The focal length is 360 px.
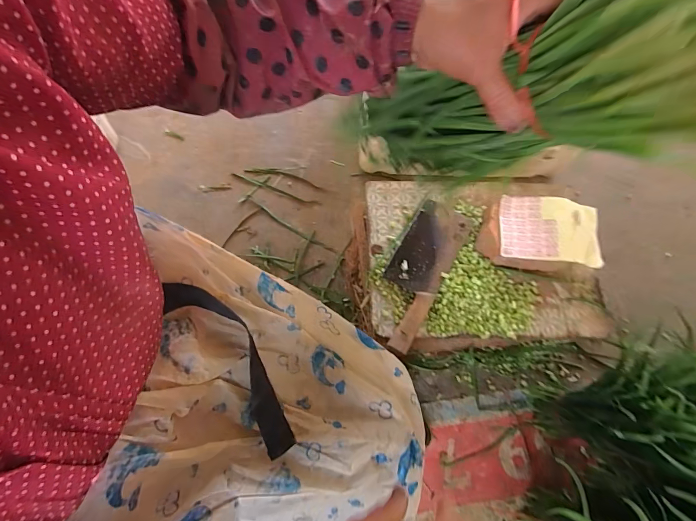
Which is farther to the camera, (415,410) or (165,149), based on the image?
(165,149)

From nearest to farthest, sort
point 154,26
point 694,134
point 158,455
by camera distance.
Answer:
point 694,134 → point 154,26 → point 158,455

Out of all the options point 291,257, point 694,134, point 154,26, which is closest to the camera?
point 694,134

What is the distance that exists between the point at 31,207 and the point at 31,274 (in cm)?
3.0

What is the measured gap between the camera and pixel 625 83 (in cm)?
20.5

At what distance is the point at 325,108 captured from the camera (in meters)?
1.122

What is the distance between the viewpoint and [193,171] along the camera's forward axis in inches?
40.78

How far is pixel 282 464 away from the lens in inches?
15.01

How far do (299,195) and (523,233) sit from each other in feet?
1.980

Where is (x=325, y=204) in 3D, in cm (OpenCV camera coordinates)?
(-6.6, -15.8, 103.5)

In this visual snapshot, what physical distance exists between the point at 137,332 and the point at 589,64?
1.032 feet

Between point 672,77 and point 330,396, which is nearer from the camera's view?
point 672,77

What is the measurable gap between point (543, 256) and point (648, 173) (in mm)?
799

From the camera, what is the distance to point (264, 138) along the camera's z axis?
109.8cm

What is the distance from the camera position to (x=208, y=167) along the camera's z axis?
1042 mm

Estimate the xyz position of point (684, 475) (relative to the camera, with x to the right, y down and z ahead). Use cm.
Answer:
(46.7, 29.9, 51.8)

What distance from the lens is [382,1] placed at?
254 mm

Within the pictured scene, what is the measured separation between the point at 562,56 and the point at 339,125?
0.932 meters

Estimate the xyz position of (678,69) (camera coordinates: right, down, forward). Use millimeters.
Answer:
(159, -92, 185)

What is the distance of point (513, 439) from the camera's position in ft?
2.741

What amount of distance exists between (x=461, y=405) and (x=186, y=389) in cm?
72.3

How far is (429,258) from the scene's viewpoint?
0.678 m
